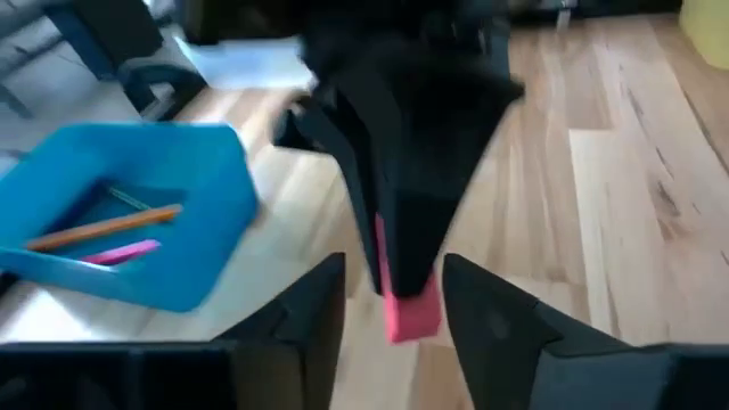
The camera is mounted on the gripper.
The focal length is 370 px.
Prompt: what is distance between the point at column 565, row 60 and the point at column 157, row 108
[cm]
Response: 44.9 centimeters

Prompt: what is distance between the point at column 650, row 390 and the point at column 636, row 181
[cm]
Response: 26.7 centimeters

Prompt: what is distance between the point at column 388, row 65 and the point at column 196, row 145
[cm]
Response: 23.1 centimeters

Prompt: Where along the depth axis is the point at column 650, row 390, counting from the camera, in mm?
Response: 39 millimeters

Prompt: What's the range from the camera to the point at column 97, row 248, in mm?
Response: 300 millimeters

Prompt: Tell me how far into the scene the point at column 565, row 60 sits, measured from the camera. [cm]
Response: 36.6 centimeters

